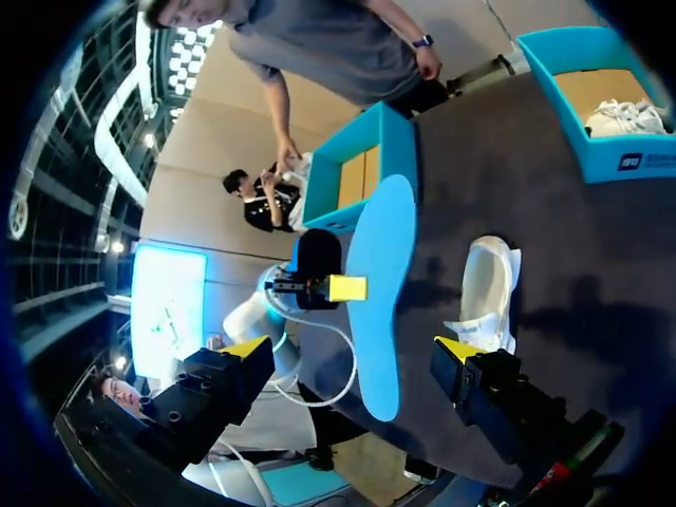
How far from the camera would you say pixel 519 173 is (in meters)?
0.332

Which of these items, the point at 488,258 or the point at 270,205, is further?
the point at 270,205

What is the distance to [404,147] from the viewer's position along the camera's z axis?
51.8cm

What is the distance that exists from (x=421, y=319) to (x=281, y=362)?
1.064ft

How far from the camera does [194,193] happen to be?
4.910ft

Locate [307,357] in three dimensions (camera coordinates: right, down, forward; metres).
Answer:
(-0.192, 0.418, 0.874)

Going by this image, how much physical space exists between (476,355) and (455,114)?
0.609 metres

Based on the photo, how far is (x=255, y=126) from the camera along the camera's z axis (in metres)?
1.763

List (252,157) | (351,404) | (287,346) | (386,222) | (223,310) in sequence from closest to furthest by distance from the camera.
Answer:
1. (386,222)
2. (287,346)
3. (351,404)
4. (223,310)
5. (252,157)

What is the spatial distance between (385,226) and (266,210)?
1.662 metres

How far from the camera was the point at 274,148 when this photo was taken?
1913 mm

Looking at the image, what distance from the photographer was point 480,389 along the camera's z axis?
6.2 centimetres

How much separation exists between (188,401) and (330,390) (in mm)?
809

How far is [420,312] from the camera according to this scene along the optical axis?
1.619 feet

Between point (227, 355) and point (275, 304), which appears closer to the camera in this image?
point (227, 355)

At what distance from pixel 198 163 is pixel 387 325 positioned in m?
2.105

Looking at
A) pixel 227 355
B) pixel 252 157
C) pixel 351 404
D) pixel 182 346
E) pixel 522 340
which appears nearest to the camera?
pixel 227 355

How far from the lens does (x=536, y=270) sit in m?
0.300

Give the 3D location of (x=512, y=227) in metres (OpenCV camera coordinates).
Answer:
(0.307, -0.062, 0.345)

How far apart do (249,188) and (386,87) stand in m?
1.383

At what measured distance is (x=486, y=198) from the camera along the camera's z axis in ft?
1.293

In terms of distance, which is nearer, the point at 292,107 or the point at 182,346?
the point at 182,346

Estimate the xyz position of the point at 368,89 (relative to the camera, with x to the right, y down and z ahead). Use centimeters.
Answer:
(5.0, -56.1, 57.4)
